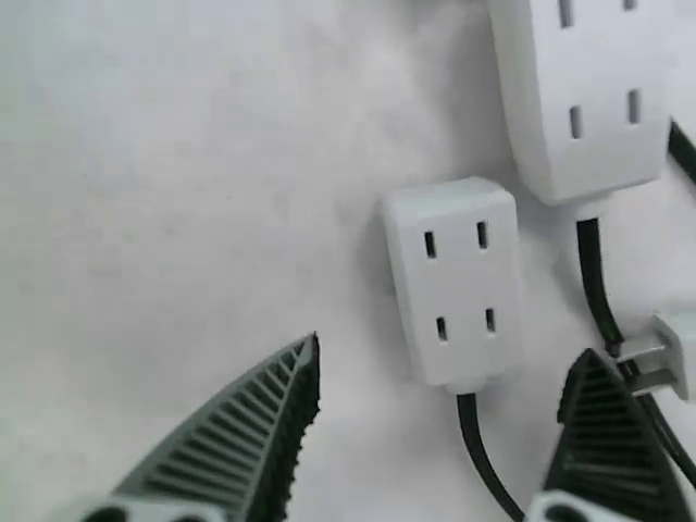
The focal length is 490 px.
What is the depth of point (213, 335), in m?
0.132
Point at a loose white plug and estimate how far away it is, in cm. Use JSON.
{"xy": [668, 355], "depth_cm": 12.2}
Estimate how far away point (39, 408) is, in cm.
14.4
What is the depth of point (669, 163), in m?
0.116
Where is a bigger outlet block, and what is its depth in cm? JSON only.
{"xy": [576, 88], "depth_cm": 10.0}
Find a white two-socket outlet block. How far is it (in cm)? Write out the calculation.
Location: (458, 283)
Opposite edges: (397, 297), (521, 276)
Apparent size = sqrt((521 - 397)**2 + (297 - 276)**2) = 126 px
Physical size ~ 2.9 cm
Depth = focal length * physical size / apparent size = 490 * 2.9 / 126 = 11.3 cm
